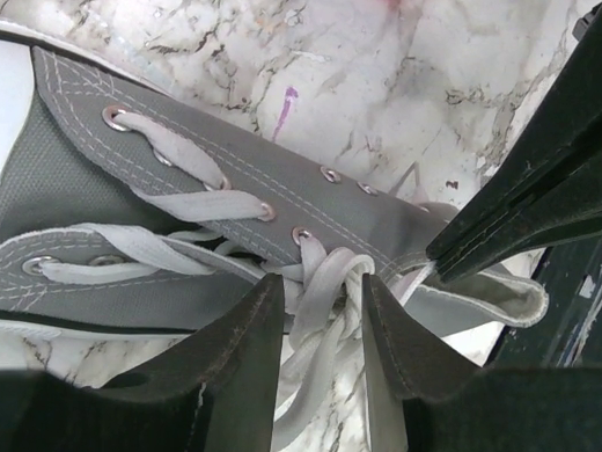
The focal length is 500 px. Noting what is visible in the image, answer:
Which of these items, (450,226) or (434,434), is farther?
(450,226)

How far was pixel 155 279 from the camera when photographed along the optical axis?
162 mm

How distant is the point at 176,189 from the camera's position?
0.148m

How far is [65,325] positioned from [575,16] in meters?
0.342

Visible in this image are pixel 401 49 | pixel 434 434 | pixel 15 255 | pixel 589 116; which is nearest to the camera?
pixel 434 434

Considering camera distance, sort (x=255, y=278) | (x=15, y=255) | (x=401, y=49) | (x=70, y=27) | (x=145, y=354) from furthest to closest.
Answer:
(x=401, y=49), (x=145, y=354), (x=70, y=27), (x=255, y=278), (x=15, y=255)

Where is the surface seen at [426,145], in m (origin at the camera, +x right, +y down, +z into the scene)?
(0.067, -0.042, 0.260)

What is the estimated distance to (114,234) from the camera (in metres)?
0.140

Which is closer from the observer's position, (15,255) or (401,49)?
(15,255)

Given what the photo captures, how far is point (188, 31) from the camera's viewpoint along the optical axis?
0.651 ft

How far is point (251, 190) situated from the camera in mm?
162

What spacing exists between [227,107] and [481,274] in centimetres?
12.4

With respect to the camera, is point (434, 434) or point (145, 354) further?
point (145, 354)

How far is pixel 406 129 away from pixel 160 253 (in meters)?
0.153

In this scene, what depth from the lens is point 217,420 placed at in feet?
0.224

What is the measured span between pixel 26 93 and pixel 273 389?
0.327ft

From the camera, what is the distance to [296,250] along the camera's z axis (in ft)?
0.518

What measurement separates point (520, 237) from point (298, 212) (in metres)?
0.070

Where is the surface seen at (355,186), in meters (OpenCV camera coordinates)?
(0.021, -0.015, 0.187)

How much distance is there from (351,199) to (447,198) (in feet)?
0.358

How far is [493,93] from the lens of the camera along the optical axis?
0.282 metres

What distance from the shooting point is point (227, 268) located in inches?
6.19

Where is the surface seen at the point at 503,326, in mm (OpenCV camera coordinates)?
(125, 62, 299)
